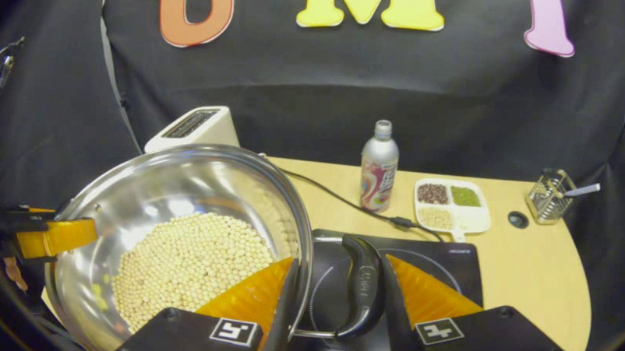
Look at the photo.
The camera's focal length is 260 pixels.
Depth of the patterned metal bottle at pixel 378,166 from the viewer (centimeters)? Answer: Around 41.1 cm.
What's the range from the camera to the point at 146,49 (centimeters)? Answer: Roughly 59.9 cm.
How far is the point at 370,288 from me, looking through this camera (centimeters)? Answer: 10.8 cm from the camera.
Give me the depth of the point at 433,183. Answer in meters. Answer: Estimated at 0.516 m.
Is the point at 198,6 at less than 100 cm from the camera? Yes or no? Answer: yes
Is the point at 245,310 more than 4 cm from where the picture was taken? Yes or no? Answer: yes
